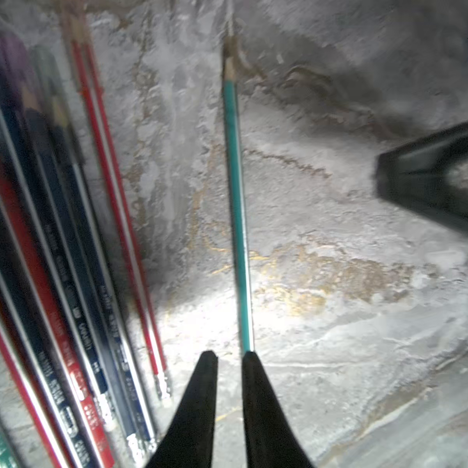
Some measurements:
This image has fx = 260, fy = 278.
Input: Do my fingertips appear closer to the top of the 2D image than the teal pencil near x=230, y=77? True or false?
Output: False.
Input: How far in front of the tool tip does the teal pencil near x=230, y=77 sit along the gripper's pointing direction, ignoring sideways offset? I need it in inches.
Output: Approx. 3.8 in.
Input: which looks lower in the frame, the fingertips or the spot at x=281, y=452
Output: The spot at x=281, y=452.
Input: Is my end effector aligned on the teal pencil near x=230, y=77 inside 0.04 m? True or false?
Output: false
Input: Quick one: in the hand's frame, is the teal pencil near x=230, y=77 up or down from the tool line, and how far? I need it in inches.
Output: Up: 3.5 in.
